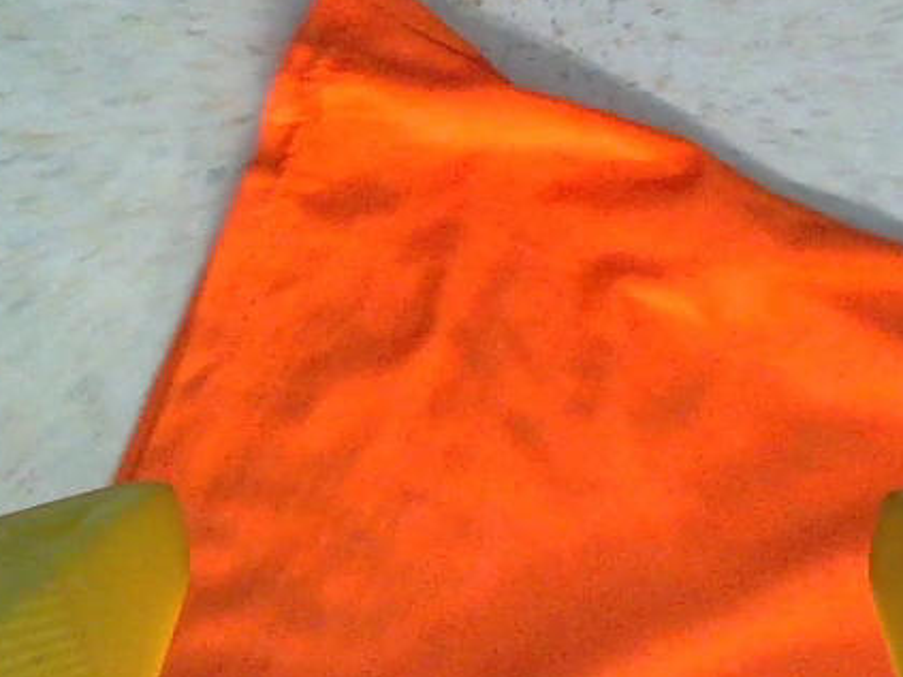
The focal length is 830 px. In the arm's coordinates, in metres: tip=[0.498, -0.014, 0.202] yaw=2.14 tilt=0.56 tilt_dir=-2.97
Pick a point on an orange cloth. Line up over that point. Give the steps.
Orange cloth: at (536, 419)
Spot straight below the gripper: (398, 355)
Offset right in the picture ≈ 0.046 m
Offset up in the picture ≈ -0.022 m
Picture right, in the arm's axes = (cos(yaw), sin(yaw)) = (cos(2.14), sin(2.14)) = (-0.539, 0.842)
Picture up, in the arm's axes = (-sin(yaw), cos(yaw)) = (-0.842, -0.539)
Move = offset right · picture right + offset up · picture up = 0.046 · (-0.539, 0.842) + (-0.022) · (-0.842, -0.539) = (-0.006, 0.051) m
Goal = tip + move = (0.498, -0.014) + (-0.006, 0.051) = (0.492, 0.037) m
Length of the move = √((-0.006)² + 0.051²) = 0.051 m
Lined up already (within 0.02 m)? 0.051 ≥ 0.02, so no
